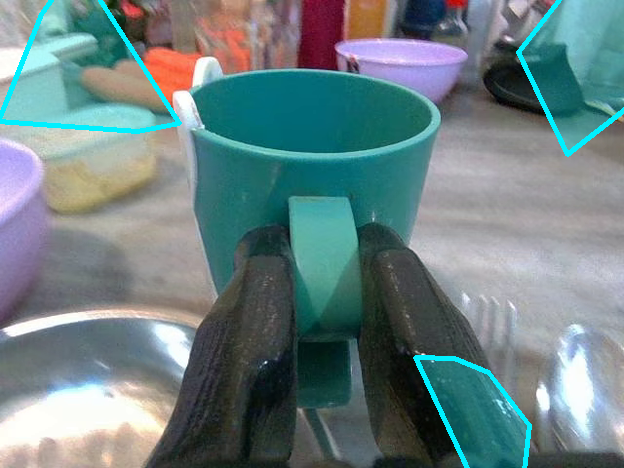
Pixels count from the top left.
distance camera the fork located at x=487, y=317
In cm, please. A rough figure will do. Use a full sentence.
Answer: The fork located at x=487, y=317 has a depth from the camera of 18 cm.
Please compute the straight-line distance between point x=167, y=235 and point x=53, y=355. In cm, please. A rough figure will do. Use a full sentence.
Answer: Measured in 3D, the distance from point x=167, y=235 to point x=53, y=355 is 11 cm.
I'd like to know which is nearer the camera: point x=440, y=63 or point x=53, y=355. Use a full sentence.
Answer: Between point x=440, y=63 and point x=53, y=355, the one closer to the camera is point x=53, y=355.
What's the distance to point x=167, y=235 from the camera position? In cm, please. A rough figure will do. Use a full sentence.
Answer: Point x=167, y=235 has a depth from the camera of 24 cm.
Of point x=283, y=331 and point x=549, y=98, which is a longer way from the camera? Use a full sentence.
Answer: Between point x=549, y=98 and point x=283, y=331, the one that lies farther from the camera is point x=549, y=98.
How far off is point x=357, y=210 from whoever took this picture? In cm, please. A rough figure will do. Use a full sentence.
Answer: Point x=357, y=210 is at a depth of 10 cm.
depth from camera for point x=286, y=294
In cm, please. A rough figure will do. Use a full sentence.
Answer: In camera coordinates, point x=286, y=294 has a depth of 7 cm.
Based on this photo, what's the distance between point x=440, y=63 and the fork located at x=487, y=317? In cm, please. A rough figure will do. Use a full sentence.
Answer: A string stretched from point x=440, y=63 to the fork located at x=487, y=317 would measure 29 cm.
